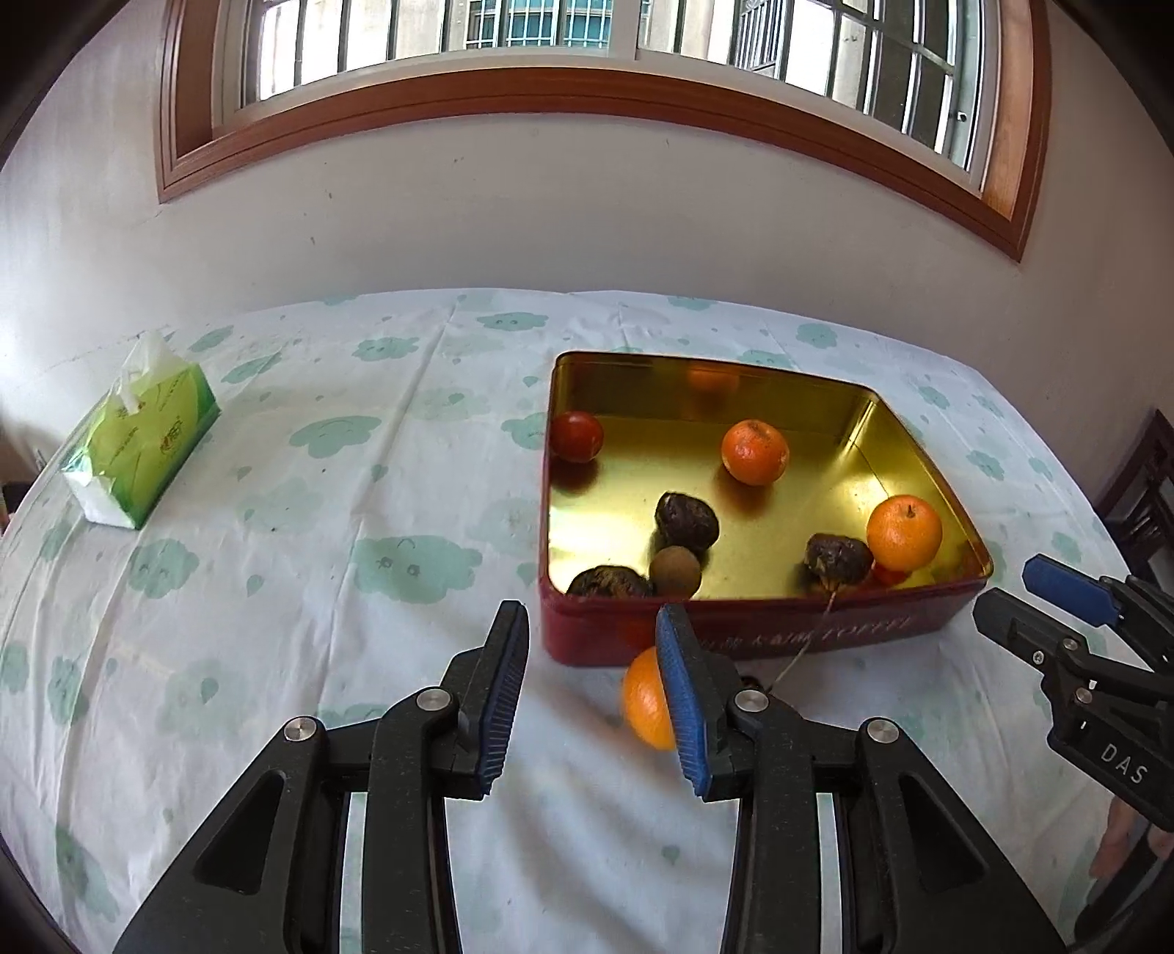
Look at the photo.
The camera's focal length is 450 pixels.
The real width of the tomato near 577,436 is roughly 1.3in.
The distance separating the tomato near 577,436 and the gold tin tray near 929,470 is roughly 8.8in.
